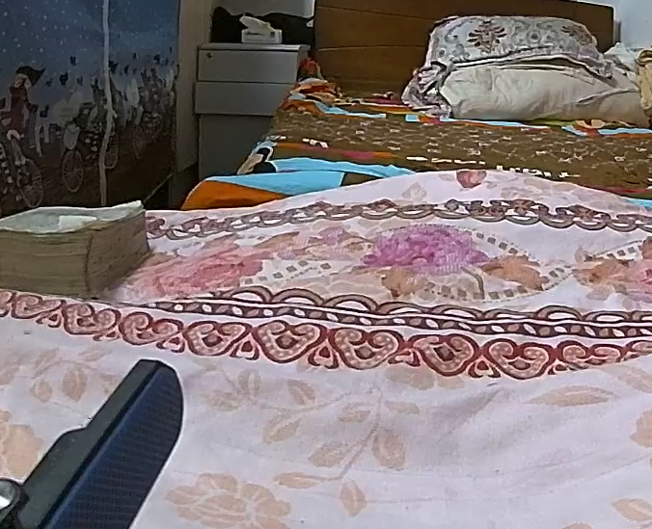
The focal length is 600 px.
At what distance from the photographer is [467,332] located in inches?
9.87

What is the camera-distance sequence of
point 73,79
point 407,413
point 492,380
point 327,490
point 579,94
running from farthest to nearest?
point 579,94 > point 73,79 > point 492,380 > point 407,413 > point 327,490

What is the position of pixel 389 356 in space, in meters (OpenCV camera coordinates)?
(0.025, 0.037, 0.235)

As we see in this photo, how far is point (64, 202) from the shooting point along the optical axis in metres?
1.144

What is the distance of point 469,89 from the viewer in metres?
1.992

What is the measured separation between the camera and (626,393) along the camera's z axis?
190 mm

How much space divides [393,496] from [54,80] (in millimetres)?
1123

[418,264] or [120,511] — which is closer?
[120,511]

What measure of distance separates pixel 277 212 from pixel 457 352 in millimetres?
229

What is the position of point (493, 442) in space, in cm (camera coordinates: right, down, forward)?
(5.3, 6.0, 18.3)

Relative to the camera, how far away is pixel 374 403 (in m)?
0.203

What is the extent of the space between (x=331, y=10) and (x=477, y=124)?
1.019 m

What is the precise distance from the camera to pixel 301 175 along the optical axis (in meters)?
0.789

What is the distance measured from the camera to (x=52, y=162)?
1.076 meters

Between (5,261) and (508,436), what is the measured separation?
0.862 ft

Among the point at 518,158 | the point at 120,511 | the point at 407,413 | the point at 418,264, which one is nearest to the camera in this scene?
the point at 120,511

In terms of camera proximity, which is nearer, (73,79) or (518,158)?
(73,79)

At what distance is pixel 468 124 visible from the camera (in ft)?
6.268

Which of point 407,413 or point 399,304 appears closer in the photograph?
point 407,413

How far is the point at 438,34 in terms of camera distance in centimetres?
231.9

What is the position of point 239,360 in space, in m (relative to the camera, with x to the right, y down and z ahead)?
(-0.035, 0.038, 0.232)

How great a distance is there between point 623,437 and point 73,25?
1231 mm

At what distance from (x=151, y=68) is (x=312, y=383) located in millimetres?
1592
